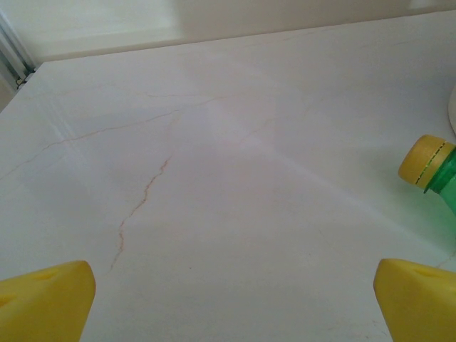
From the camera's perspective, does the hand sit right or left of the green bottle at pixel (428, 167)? left
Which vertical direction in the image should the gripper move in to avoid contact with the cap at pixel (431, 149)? down
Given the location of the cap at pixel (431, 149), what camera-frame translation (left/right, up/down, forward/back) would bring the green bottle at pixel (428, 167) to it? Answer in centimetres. right 0.3 centimeters; up 1.0 centimeters; forward 0.1 centimeters
